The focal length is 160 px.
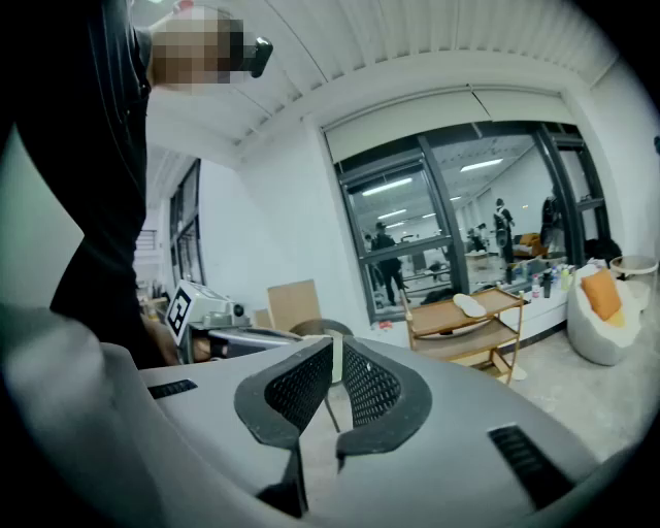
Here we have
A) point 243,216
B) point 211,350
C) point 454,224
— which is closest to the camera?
point 211,350

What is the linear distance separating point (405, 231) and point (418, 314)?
833 millimetres

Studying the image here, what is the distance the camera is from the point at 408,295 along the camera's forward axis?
1507 millimetres

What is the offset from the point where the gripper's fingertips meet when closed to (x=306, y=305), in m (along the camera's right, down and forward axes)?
(-0.277, 0.360, 1.339)

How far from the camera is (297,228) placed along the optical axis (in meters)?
1.399

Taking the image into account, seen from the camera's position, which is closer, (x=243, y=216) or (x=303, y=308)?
(x=303, y=308)

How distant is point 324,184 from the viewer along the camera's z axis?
1.251 m

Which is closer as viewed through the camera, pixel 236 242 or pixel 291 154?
pixel 291 154

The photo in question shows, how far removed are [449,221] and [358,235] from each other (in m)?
0.822

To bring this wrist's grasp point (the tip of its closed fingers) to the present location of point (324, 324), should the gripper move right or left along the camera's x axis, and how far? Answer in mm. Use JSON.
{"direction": "left", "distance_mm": 90}

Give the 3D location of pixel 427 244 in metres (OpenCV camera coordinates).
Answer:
(0.799, -0.156, 1.253)

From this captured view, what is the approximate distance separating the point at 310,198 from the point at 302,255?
0.517 m

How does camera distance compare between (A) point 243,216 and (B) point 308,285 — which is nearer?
(B) point 308,285

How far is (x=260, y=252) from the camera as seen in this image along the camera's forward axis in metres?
1.617

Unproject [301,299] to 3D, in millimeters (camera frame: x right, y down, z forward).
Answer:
(-336, 357, 1461)

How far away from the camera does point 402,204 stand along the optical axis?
1.398 meters

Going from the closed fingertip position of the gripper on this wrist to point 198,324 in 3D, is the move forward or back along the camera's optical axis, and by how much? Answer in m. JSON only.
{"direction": "forward", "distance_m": 0.040}

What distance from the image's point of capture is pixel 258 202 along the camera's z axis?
1.576 metres

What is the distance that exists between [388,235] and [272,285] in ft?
4.261

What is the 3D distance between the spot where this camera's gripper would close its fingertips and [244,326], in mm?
171

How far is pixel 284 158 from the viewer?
1400 millimetres

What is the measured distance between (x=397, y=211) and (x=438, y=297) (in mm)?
956

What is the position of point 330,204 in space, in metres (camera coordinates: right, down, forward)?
(-0.049, -0.482, 1.247)

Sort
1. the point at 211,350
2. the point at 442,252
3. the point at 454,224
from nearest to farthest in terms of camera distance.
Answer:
the point at 211,350, the point at 454,224, the point at 442,252

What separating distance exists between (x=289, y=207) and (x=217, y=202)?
4.883ft

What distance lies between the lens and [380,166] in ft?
4.276

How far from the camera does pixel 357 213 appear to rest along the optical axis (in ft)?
5.137
